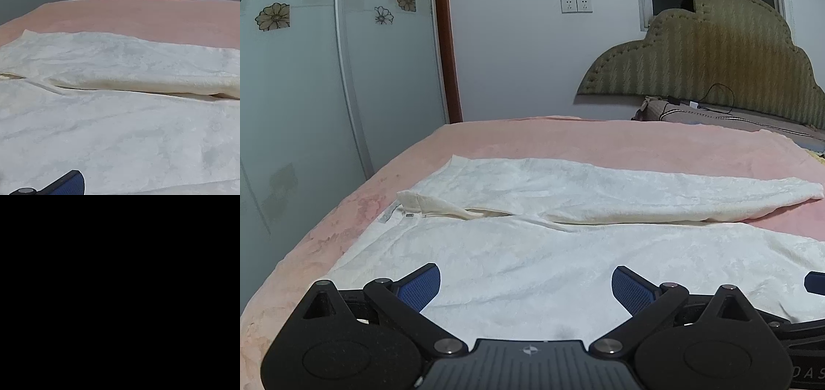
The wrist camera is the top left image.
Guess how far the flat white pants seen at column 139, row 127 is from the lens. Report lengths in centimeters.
25.7
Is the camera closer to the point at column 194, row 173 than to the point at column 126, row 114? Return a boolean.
true
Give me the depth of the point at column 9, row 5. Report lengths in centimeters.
115.7
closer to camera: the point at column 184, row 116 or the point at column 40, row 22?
point at column 184, row 116
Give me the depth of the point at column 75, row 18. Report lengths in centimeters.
71.0
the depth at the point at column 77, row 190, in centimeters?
13.0
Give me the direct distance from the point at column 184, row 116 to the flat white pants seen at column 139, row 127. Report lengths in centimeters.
4.5
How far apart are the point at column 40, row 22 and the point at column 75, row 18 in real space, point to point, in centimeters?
10.4
